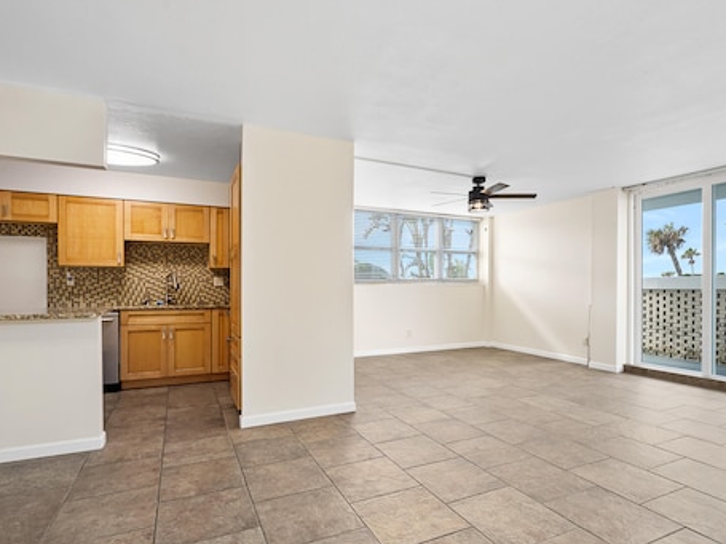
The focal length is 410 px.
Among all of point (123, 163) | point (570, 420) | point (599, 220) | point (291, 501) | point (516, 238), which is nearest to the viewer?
point (291, 501)

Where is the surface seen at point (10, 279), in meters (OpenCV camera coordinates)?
(-4.01, 0.11, 4.86)

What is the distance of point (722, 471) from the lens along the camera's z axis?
259cm

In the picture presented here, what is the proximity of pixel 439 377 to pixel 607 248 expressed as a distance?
312cm

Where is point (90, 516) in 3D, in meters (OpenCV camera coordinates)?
(-1.47, 1.33, 2.22)

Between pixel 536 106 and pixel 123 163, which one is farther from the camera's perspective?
pixel 123 163

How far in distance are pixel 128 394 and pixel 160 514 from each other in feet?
9.65

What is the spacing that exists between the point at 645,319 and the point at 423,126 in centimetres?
450

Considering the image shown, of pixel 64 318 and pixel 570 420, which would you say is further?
pixel 570 420

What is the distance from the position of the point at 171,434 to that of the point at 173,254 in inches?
112

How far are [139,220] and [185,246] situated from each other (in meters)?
0.68

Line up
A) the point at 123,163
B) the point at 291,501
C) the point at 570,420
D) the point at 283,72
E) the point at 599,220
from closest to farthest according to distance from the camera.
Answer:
the point at 291,501 < the point at 283,72 < the point at 570,420 < the point at 123,163 < the point at 599,220

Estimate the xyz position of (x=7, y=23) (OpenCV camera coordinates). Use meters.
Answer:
(-1.92, -1.34, 2.40)

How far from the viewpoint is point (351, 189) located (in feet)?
13.1

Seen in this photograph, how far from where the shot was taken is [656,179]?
5355 millimetres

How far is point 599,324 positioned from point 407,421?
390 cm

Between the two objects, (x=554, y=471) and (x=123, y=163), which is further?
(x=123, y=163)

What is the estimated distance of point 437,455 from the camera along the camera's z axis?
2941 millimetres

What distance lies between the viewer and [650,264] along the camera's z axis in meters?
5.67

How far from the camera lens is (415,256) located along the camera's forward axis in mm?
7793

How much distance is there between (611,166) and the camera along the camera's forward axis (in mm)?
4829

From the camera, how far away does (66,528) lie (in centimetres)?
210

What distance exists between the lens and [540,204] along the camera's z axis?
7.13 meters
